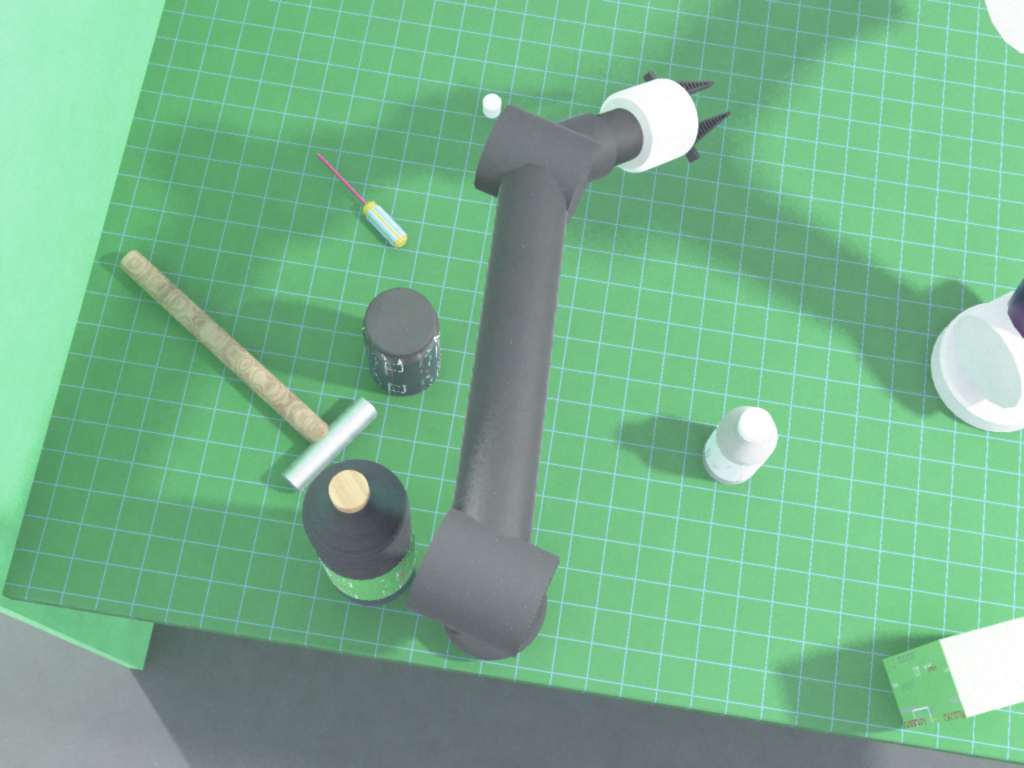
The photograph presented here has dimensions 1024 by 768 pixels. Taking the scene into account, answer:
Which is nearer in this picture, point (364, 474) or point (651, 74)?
point (364, 474)

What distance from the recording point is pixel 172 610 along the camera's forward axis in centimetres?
129.3

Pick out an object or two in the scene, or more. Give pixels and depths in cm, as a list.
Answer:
- box [960,675]: 114.4 cm

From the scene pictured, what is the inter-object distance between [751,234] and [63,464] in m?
0.753

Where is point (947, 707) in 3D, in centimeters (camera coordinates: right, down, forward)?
(38.1, 28.3, 117.1)

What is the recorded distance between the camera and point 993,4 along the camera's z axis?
126.8 cm

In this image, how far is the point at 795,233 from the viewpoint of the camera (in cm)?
144.2

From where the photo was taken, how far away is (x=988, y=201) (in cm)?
146.3

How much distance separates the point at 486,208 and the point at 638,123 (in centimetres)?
26.6

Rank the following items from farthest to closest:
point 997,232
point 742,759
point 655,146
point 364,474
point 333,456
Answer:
1. point 742,759
2. point 997,232
3. point 333,456
4. point 655,146
5. point 364,474

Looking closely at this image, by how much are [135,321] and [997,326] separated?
854mm

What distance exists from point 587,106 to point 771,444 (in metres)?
0.451

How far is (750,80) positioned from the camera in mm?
1497

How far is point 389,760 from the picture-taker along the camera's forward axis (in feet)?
6.095

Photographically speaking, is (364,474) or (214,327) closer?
(364,474)

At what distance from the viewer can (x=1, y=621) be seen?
189.4cm

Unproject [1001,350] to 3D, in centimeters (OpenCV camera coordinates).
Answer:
(46.1, -3.2, 125.9)

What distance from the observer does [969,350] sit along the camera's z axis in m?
1.314
